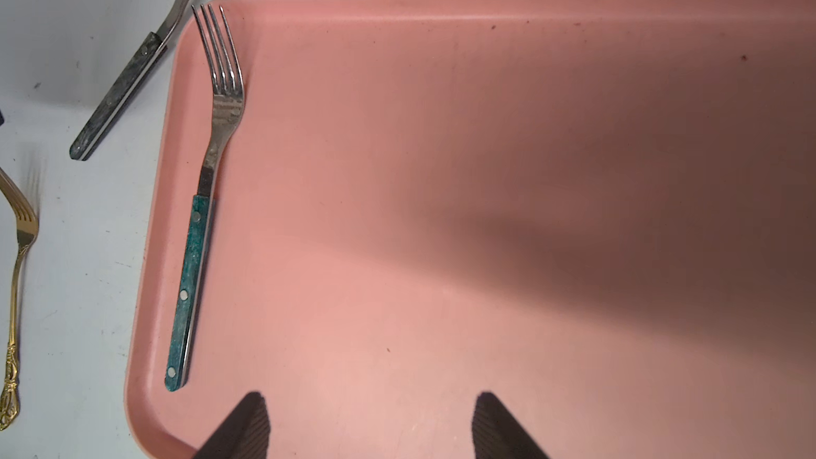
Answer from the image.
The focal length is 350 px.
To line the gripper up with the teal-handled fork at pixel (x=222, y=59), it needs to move 94 mm to the left.
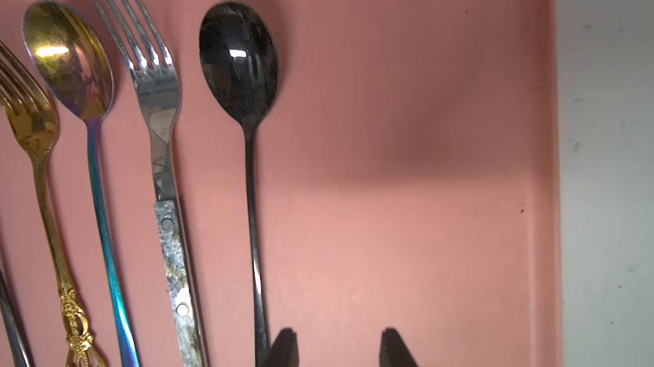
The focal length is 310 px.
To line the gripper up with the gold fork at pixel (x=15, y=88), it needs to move 178 mm to the left.
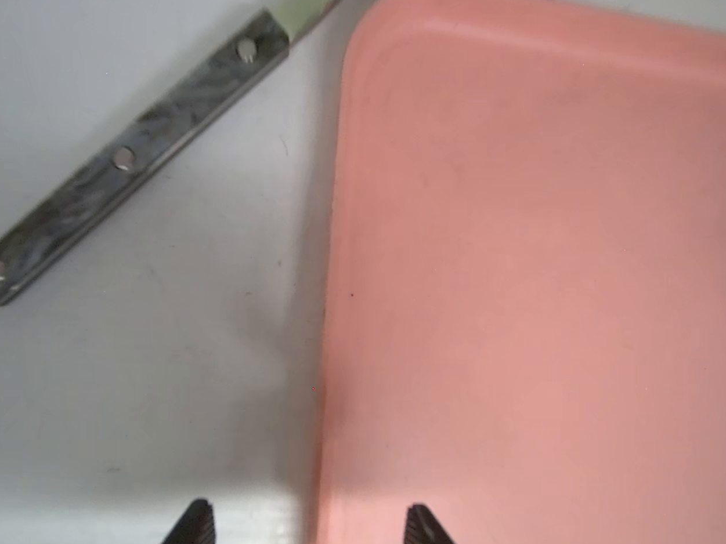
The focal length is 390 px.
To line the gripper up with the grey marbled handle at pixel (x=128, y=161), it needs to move 53 mm to the left.
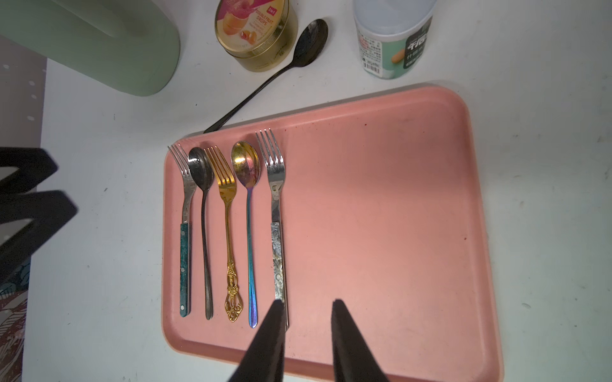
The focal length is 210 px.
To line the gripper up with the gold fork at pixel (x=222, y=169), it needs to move 114 mm to the left.
